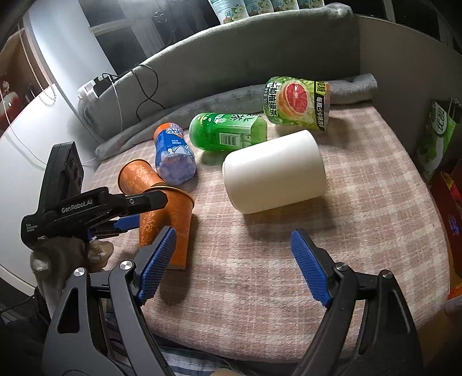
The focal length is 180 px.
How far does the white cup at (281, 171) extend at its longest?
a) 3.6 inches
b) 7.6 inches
a
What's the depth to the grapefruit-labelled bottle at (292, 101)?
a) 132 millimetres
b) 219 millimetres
b
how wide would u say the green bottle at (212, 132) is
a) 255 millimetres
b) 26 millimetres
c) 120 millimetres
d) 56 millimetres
d
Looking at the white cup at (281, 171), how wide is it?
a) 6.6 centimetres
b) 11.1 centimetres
a
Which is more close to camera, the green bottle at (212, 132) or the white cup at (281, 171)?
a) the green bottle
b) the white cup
b
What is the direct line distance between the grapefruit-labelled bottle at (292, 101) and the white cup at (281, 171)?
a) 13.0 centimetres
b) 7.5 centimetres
a
